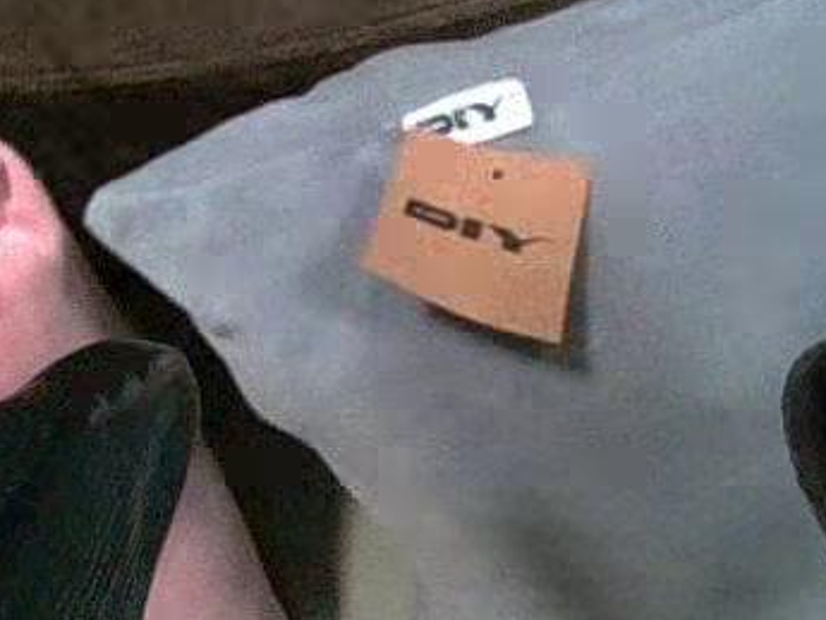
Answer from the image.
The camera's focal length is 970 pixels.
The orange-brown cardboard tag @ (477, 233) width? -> About 4.4 cm.
